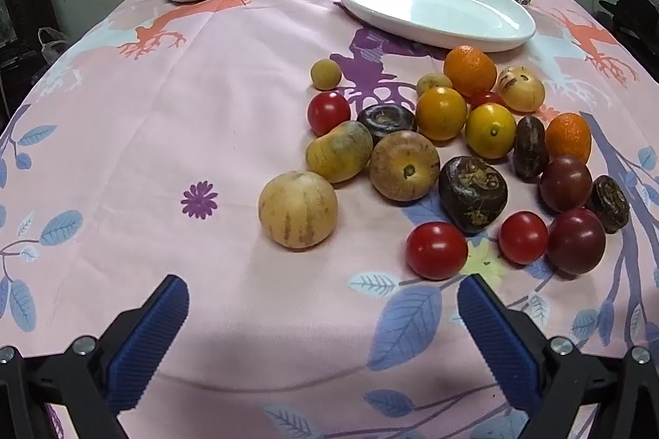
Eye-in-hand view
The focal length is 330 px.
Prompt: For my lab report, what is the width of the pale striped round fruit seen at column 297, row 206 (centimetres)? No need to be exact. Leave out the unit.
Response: 4

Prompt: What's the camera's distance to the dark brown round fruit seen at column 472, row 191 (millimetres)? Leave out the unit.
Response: 169

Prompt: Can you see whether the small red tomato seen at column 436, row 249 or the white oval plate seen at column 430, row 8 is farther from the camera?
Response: white oval plate

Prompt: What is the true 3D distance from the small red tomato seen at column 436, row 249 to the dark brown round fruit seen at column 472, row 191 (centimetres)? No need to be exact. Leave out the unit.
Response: 4

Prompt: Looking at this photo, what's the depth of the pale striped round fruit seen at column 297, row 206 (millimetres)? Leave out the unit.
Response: 159

